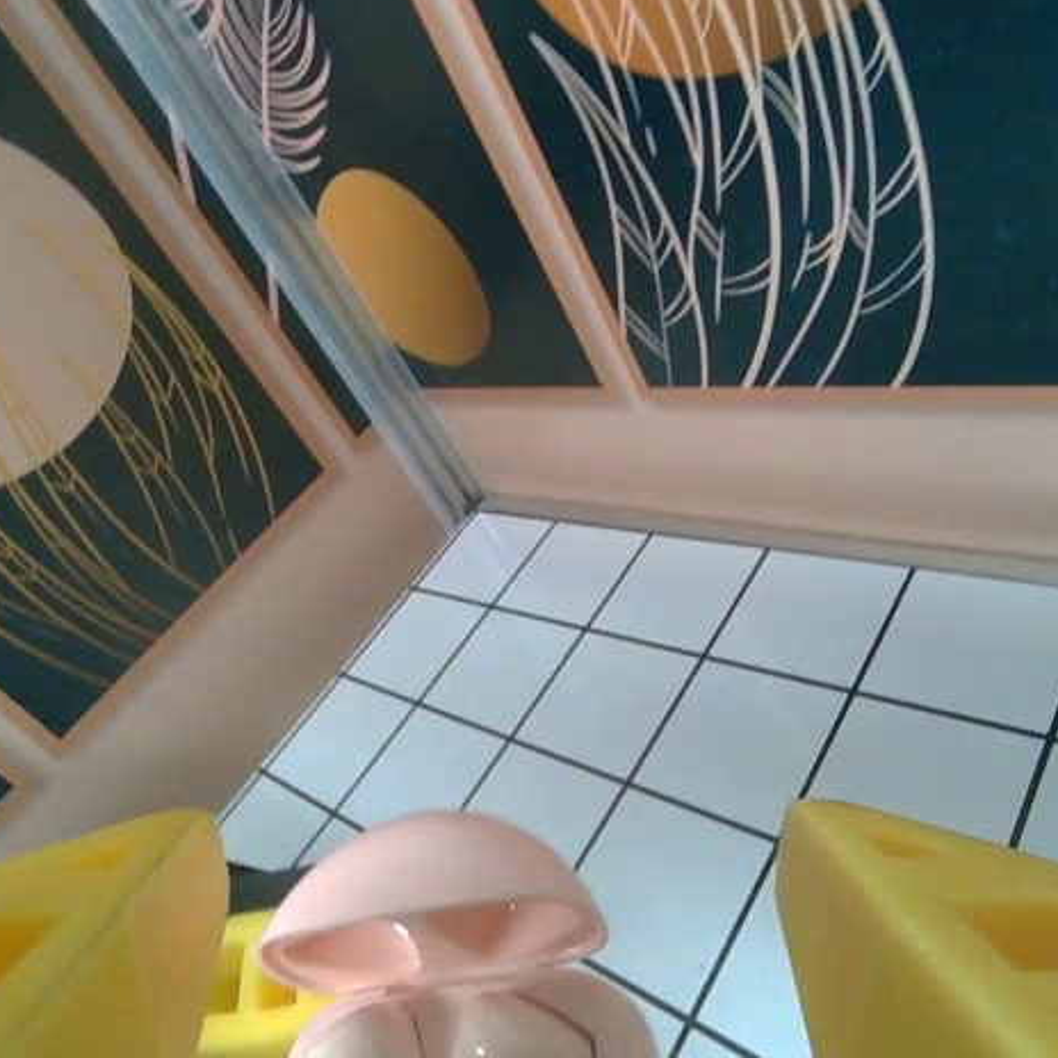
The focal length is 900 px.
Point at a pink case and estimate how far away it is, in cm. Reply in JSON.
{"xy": [448, 922], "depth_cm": 11.5}
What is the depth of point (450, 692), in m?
0.68
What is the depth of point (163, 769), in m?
0.73
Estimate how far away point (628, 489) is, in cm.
73.7
